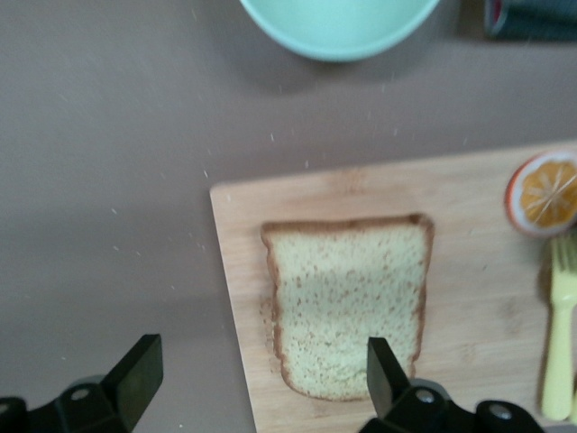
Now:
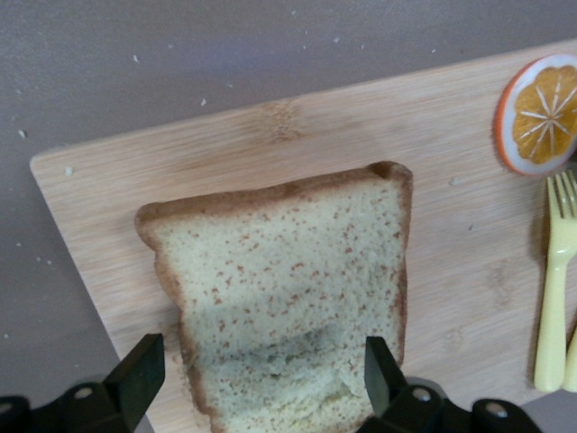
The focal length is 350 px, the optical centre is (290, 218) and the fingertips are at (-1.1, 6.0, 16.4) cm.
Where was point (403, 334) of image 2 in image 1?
[420, 334]
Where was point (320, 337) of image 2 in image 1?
[360, 323]
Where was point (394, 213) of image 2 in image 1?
[419, 247]
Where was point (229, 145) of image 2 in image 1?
[318, 192]
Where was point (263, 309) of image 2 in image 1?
[325, 296]
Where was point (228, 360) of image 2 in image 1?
[299, 325]
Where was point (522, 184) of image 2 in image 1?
[529, 241]
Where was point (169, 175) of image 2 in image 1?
[282, 206]
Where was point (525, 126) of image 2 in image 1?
[531, 199]
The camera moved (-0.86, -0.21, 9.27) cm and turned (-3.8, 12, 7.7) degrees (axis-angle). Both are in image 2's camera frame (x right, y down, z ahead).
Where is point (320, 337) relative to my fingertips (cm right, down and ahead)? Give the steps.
In image 1: (360, 323)
Lens distortion: small
Corrected for the turn = (360, 323) rotated by (3.8, -12, -7.7) degrees = (297, 291)
Disparity in y = 291 - 337 = -46 px
Pixels from centre = 291 - 218 = 73 px
Depth = (focal length * move down - pixels from centre * move ahead) / disparity = (350 * (-0.21) - 73 * 9.27) / (-46) = (-73.5 - 676.71) / (-46) = -750.21 / (-46) = 16.3 cm
Right of the camera = (x - centre x) * depth / focal length = (320 - 290) * 16.3 / 350 = 1.4 cm
Down from the camera = (y - centre y) * depth / focal length = (337 - 218) * 16.3 / 350 = 5.5 cm
From the fingertips = (right, down, depth) - fingertips = (1.4, 5.5, 16.3) - (-1.1, 6.0, 16.4) = (2.5, -0.5, -0.1) cm
Is that point where the fingertips would close? maybe
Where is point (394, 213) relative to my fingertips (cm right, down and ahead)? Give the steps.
In image 1: (419, 247)
Lens distortion: small
Corrected for the turn = (419, 247) rotated by (3.8, -12, -7.7) degrees = (342, 211)
Disparity in x = 342 - 394 = -52 px
Pixels from centre = 342 - 290 = 52 px
Depth = (focal length * move right - pixels from centre * move ahead) / disparity = (350 * (-0.86) - 52 * 9.27) / (-52) = (-301 - 482.04) / (-52) = -783.04 / (-52) = 15.1 cm
Right of the camera = (x - centre x) * depth / focal length = (394 - 290) * 15.1 / 350 = 4.5 cm
Down from the camera = (y - centre y) * depth / focal length = (213 - 218) * 15.1 / 350 = -0.2 cm
From the fingertips = (right, down, depth) - fingertips = (4.5, -0.2, 15.1) - (-1.1, 6.0, 16.4) = (5.6, -6.2, -1.3) cm
Is that point where the fingertips would close? no
